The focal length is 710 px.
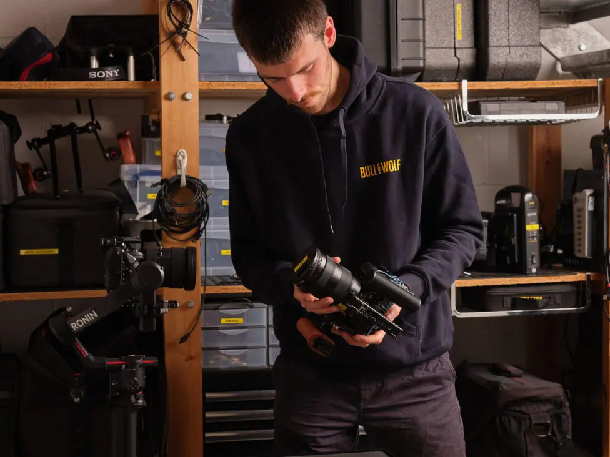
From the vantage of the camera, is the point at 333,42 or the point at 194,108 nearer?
the point at 333,42

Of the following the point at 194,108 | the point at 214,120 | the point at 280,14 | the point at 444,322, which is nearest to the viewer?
the point at 280,14

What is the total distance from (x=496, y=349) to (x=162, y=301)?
1911 millimetres

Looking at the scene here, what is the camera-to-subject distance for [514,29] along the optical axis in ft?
8.43

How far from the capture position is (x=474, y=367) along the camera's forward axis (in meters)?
2.83

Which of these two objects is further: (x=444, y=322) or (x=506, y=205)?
(x=506, y=205)

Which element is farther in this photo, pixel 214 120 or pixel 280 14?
pixel 214 120

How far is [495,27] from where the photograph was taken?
101 inches

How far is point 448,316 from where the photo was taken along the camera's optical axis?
1665 mm

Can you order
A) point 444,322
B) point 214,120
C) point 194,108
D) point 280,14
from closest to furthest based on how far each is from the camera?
point 280,14, point 444,322, point 194,108, point 214,120

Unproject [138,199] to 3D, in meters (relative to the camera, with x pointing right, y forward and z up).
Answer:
(-0.60, 2.56, 0.10)

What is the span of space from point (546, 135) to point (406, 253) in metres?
1.83

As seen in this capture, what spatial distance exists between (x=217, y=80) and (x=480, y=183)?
1.34m

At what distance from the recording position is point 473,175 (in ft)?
10.4

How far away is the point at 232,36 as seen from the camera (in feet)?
8.06

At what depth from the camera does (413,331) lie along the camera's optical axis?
155 centimetres

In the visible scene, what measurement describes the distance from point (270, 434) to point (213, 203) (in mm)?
859

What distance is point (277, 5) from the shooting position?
136 cm

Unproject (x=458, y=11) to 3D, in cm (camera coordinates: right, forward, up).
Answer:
(56, 258, 79)

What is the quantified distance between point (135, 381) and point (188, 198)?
669mm

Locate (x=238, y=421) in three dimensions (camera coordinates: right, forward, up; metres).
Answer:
(-0.24, 2.58, -0.70)

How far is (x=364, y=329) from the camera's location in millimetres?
1419

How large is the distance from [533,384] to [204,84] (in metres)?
1.59
